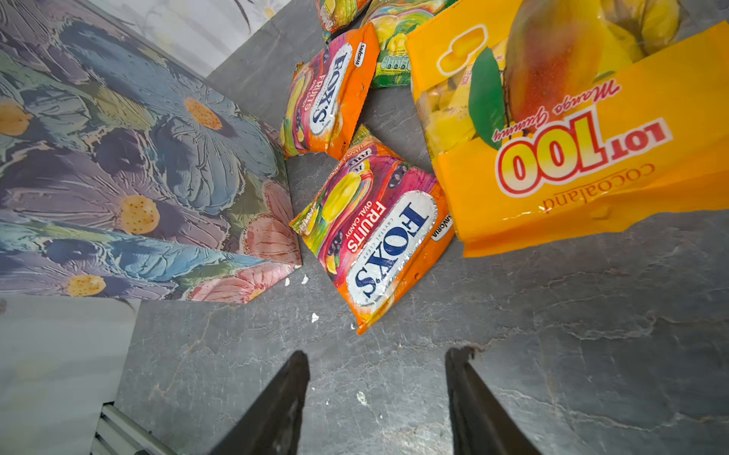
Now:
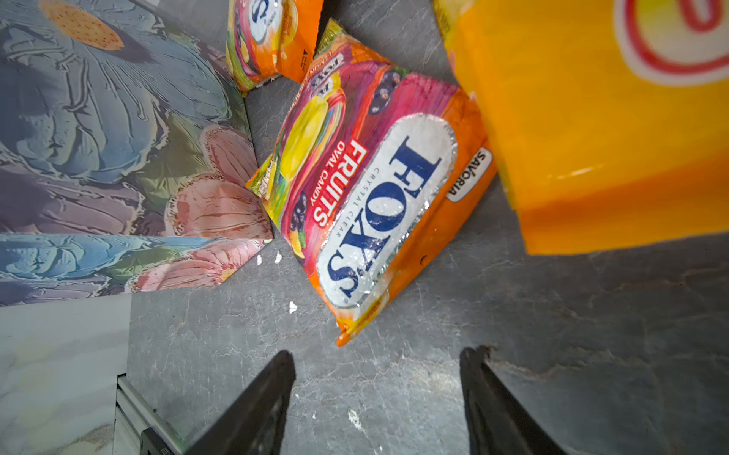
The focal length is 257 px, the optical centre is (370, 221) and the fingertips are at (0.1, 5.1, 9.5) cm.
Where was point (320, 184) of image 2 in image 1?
[353, 225]
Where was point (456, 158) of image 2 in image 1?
[436, 216]
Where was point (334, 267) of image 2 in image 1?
[360, 278]
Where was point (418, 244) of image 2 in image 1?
[414, 265]
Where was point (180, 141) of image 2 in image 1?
[251, 190]
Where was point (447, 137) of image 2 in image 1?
[432, 204]
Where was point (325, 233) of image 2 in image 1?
[355, 256]
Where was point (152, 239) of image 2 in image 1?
[229, 255]
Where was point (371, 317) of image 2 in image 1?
[382, 313]
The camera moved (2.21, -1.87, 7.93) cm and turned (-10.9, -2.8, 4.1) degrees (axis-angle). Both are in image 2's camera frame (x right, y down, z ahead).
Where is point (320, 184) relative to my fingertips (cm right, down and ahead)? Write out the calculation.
In image 1: (353, 225)
Lens distortion: small
Corrected for the turn = (353, 225) rotated by (10.9, 2.8, -4.1) degrees = (364, 176)
Parallax in x = 364 − 320 = 44 px
Pixels from centre = 364 − 370 = -6 px
Depth = (focal length × move right − pixels from centre × move ahead) ÷ parallax = (257 × 2.21 − (-6) × 7.93) ÷ 44 = (567.97 − (-47.58)) ÷ 44 = 615.55 ÷ 44 = 14.0 cm
Right of the camera = (x − centre x) × depth ÷ focal length = (320 − 370) × 14.0 ÷ 257 = -2.7 cm
Down from the camera = (y − centre y) × depth ÷ focal length = (184 − 221) × 14.0 ÷ 257 = -2.0 cm
From the fingertips = (right, down, depth) − fingertips = (-2.7, -2.0, 14.0) − (0.1, 5.1, 9.5) = (-2.8, -7.1, 4.5) cm
Between the fingers? no
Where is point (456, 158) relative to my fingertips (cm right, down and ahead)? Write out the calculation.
In image 1: (436, 216)
Lens distortion: small
Corrected for the turn = (436, 216) rotated by (10.9, 2.8, -4.1) degrees = (449, 160)
Parallax in x = 449 − 456 = -7 px, too small to triangulate
Depth ≈ 10.4 cm
Right of the camera ≈ 3.5 cm
Down from the camera ≈ -2.4 cm
From the fingertips = (right, down, depth) − fingertips = (3.5, -2.4, 10.4) − (0.1, 5.1, 9.5) = (3.4, -7.5, 0.9) cm
Between the fingers? no
